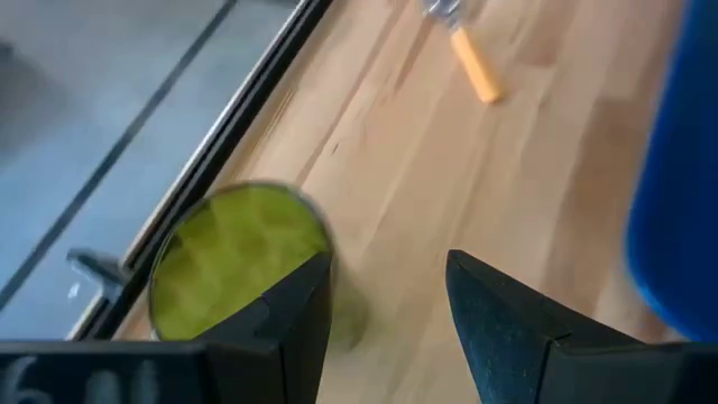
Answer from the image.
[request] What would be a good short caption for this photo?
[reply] Gripper above a wooden work surface
[request] At what distance from the camera does the cup at [230, 264] appear, in centimetres? Digits only.
[reply] 19.2
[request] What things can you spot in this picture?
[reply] There's a round container with a green top or inside, a utensil with an orange handle, part of a blue object, a wooden surface and two dark gripper fingers.
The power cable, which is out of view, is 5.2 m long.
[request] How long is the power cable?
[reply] The power cable is 5.2 m long.
[request] Guess how far point [122, 263] is from the lens. [centimetres] Digits only.
[reply] 34.7
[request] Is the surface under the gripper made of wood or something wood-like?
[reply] Yes, it has a wood grain.
